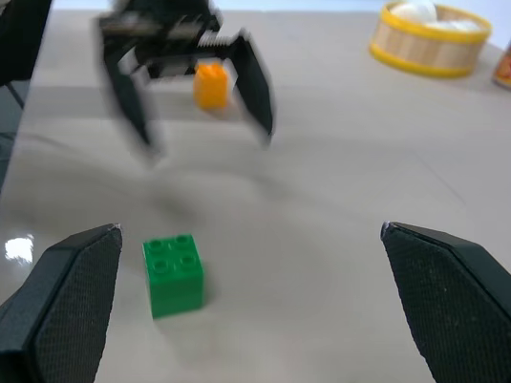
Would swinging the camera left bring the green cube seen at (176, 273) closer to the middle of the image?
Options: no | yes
yes
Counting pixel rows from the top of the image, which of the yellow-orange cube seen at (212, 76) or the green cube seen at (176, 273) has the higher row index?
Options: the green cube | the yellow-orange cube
the green cube
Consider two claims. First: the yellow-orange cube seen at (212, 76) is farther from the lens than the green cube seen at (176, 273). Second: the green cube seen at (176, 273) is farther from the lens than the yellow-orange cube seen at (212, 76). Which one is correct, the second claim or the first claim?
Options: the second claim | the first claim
the first claim
